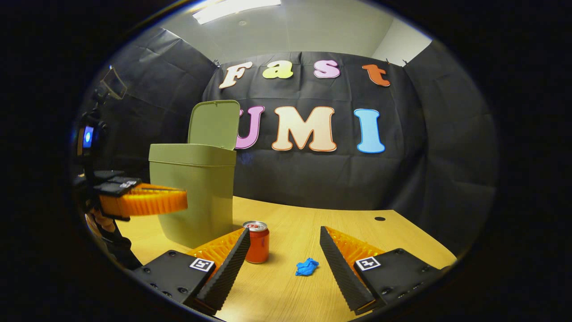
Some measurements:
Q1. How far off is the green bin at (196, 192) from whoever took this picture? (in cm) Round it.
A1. 23 cm from the camera.

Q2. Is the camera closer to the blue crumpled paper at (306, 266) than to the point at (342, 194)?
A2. yep

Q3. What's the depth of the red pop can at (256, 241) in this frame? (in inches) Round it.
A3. The camera is 9 in from the red pop can at (256, 241).

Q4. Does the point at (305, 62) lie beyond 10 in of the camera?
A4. yep

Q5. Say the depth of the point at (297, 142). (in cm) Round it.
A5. It's about 77 cm away.

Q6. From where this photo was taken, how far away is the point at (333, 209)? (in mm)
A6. Maybe 703 mm.

